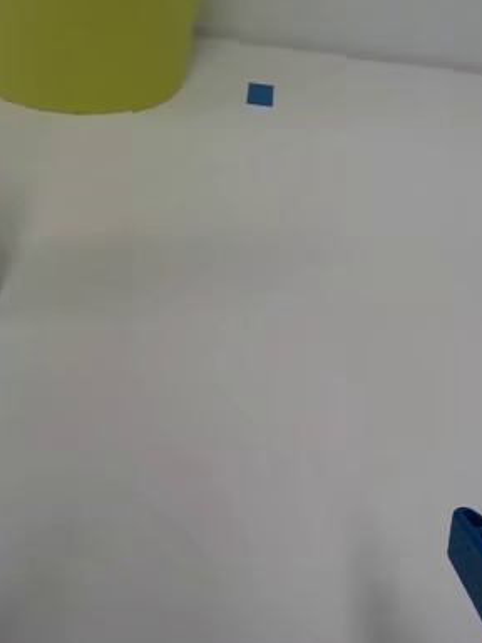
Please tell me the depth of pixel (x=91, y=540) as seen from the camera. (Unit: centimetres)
21.3
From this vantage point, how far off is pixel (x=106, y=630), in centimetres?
19.2
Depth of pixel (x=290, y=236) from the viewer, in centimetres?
36.3
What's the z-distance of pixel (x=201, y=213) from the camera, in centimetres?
36.8
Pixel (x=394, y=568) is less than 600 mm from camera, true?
Yes.
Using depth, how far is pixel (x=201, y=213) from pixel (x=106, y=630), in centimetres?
23.4
